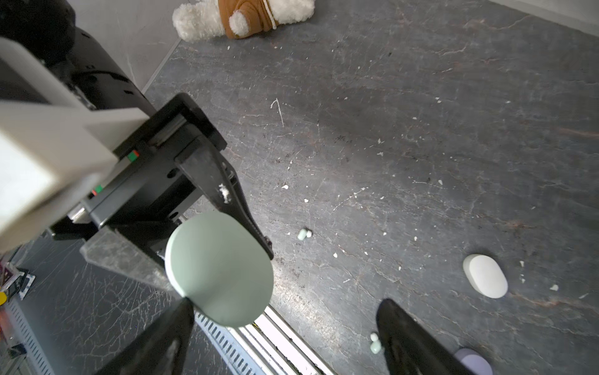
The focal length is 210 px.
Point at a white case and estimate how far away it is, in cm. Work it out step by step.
Pixel: (485, 276)
Opposite edges: (471, 284), (499, 267)
Apparent span = sqrt((499 - 471)**2 + (284 - 267)**2) = 33 px
Actual span ~ 4.8 cm
Distance = focal length * actual span / apparent span = 210 * 4.8 / 33 = 30.5 cm
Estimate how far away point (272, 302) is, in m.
0.41
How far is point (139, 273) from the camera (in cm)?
11.4
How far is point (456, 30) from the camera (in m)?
0.41
